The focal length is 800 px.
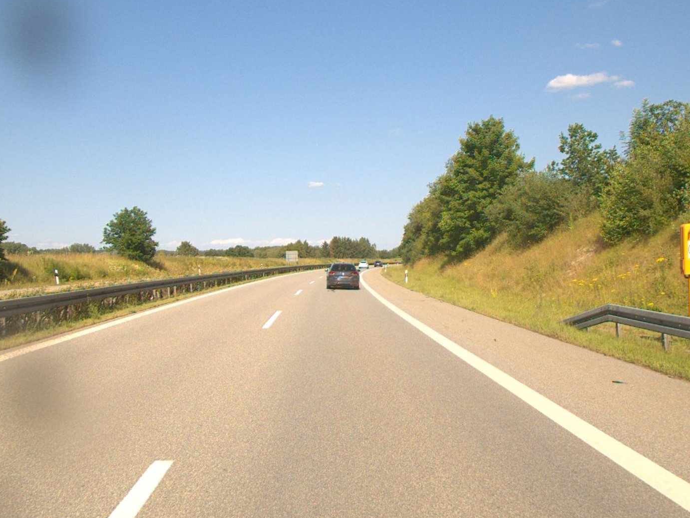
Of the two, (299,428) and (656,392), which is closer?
(299,428)

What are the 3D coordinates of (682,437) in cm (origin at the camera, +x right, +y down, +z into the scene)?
(301, 152, 724)

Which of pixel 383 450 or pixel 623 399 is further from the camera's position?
pixel 623 399

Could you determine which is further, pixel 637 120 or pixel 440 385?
pixel 637 120

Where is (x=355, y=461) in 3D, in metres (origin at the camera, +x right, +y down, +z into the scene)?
(0.08, 1.46, 6.11)

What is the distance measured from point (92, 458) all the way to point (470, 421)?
360 cm

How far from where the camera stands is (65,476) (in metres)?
5.66

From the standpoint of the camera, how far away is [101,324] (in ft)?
61.2

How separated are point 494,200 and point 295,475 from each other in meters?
58.3

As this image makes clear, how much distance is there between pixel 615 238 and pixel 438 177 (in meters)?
45.8

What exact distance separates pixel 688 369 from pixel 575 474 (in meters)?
5.95

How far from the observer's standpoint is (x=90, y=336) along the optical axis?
15917mm

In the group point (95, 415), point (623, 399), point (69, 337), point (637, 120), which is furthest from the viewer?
point (637, 120)

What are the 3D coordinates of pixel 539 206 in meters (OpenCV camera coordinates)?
(11.24, -2.86, 46.70)

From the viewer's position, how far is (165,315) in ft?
70.6

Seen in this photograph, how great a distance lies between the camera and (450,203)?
66.1m

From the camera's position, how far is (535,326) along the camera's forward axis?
737 inches

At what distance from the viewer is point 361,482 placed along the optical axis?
5.74m

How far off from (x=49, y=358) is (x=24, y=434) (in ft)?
18.6

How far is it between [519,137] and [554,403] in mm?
58602

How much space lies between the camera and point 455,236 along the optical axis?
217 ft

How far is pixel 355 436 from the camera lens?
710cm

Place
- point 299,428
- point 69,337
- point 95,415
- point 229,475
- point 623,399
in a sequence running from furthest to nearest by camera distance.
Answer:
1. point 69,337
2. point 623,399
3. point 95,415
4. point 299,428
5. point 229,475
